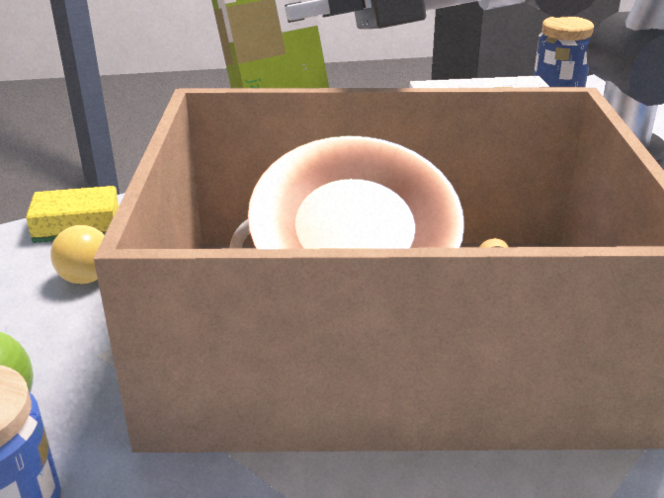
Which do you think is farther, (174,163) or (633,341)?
(174,163)

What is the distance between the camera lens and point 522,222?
80.7 centimetres

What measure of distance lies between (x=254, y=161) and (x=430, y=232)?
0.237 meters

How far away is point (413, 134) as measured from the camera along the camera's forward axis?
75.5 cm

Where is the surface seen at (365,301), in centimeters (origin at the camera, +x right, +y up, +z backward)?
(2.1, -3.4, -50.5)

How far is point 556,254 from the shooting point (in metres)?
0.489

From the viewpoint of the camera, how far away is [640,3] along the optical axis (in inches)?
34.45

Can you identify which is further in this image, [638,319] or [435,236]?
[435,236]

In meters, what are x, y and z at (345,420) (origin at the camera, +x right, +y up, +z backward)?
(0.010, -0.123, -0.561)

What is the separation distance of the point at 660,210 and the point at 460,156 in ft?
0.780

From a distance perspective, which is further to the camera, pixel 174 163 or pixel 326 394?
pixel 174 163

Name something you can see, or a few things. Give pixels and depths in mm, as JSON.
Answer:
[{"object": "sponge", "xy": [70, 210], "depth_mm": 824}, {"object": "plate", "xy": [354, 199], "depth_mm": 630}]

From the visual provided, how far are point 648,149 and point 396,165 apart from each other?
44.9 centimetres

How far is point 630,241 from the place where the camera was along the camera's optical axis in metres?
0.626

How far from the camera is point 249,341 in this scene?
0.522 metres

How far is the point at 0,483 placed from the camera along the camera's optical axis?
0.470 meters

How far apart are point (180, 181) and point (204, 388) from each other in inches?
9.14

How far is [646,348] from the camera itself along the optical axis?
0.525m
